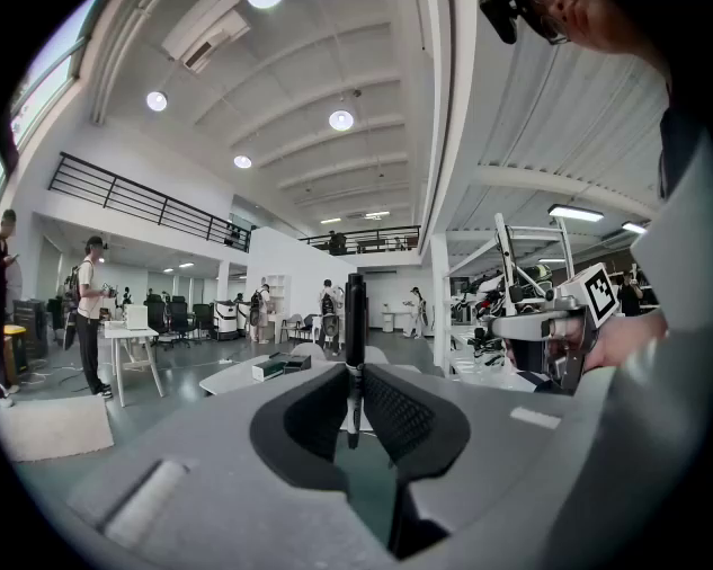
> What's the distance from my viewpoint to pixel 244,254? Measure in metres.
I'd estimate 5.520 m.
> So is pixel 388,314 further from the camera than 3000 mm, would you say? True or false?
true
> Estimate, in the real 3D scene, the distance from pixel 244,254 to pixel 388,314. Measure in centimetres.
Roughly 574.7 cm.
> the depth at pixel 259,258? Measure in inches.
Depth: 210.9 in.
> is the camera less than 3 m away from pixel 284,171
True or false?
false
